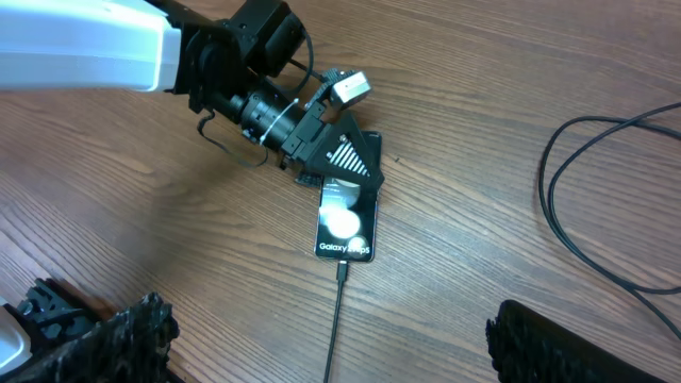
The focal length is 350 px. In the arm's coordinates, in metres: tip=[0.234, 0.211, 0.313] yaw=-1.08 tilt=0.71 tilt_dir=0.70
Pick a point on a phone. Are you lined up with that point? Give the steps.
Phone: at (348, 203)
Spot straight below the gripper: (386, 291)
Offset right in the picture: about -0.043 m
Offset up in the picture: about 0.106 m
Picture right, in the arm's axes = (cos(yaw), sin(yaw)) = (cos(-1.08), sin(-1.08)) = (0.471, -0.882)
Picture up, in the arm's axes = (-sin(yaw), cos(yaw)) = (0.882, 0.471)
Move = offset right * picture right + offset up * picture up = -0.043 * (0.471, -0.882) + 0.106 * (0.882, 0.471) = (0.073, 0.088) m
Goal = tip + move = (0.234, 0.211) + (0.073, 0.088) = (0.307, 0.299) m
Distance to move = sqrt(0.073^2 + 0.088^2) = 0.114 m
Lined up (within 0.02 m)? 0.114 >= 0.02, so no
